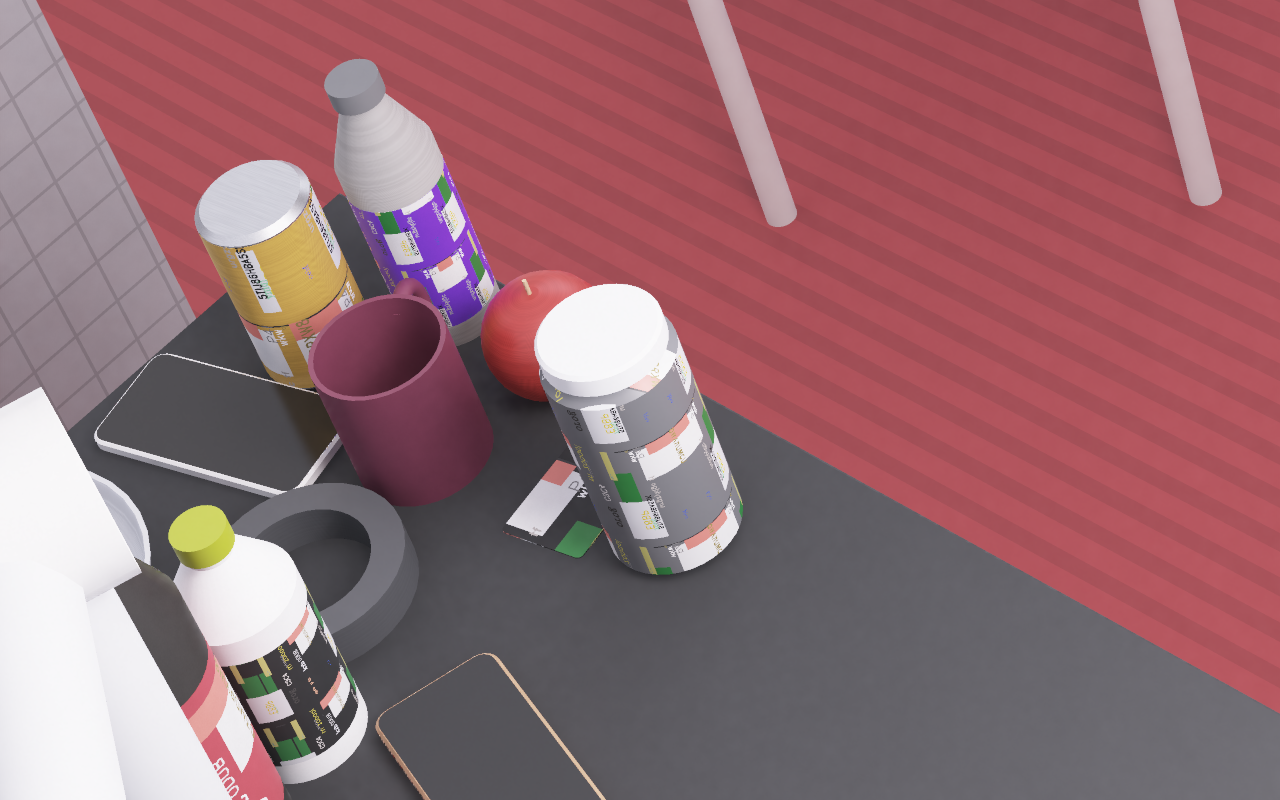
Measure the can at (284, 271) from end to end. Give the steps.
Physical size ≈ 10.2 cm
Opposite edges: (235, 168), (316, 336)
Apparent size = √((316 − 235)² + (336 − 168)²) = 187 px
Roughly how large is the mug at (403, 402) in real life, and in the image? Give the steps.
Physical size ≈ 11.4 cm
Opposite edges: (356, 304), (448, 496)
Apparent size = √((448 − 356)² + (496 − 304)²) = 213 px
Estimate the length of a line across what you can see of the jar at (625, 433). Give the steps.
Physical size ≈ 7.1 cm
Opposite edges: (573, 456), (703, 401)
Apparent size = √((703 − 573)² + (456 − 401)²) = 141 px
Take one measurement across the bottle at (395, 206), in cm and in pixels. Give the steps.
Physical size ≈ 5.6 cm
Opposite edges: (358, 223), (452, 181)
Apparent size = √((452 − 358)² + (223 − 181)²) = 103 px
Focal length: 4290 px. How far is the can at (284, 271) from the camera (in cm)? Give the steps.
Distance from the camera = focal length × physical size ÷ apparent size = 4290 × 10.2 ÷ 187 = 234.0 cm
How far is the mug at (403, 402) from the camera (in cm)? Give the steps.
Distance from the camera = focal length × physical size ÷ apparent size = 4290 × 11.4 ÷ 213 = 229.6 cm
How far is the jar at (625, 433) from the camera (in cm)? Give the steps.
Distance from the camera = focal length × physical size ÷ apparent size = 4290 × 7.1 ÷ 141 = 216.0 cm
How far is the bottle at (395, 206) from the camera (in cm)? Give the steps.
Distance from the camera = focal length × physical size ÷ apparent size = 4290 × 5.6 ÷ 103 = 233.2 cm
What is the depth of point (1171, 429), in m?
3.484
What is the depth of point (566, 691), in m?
2.179
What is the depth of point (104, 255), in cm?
281.0
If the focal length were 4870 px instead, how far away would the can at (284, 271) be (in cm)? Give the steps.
Distance from the camera = focal length × physical size ÷ apparent size = 4870 × 10.2 ÷ 187 = 265.6 cm
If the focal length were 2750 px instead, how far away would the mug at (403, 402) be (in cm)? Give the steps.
Distance from the camera = focal length × physical size ÷ apparent size = 2750 × 11.4 ÷ 213 = 147.2 cm
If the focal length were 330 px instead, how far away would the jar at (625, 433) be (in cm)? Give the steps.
Distance from the camera = focal length × physical size ÷ apparent size = 330 × 7.1 ÷ 141 = 16.6 cm
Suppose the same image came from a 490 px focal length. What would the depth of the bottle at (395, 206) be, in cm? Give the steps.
Distance from the camera = focal length × physical size ÷ apparent size = 490 × 5.6 ÷ 103 = 26.6 cm
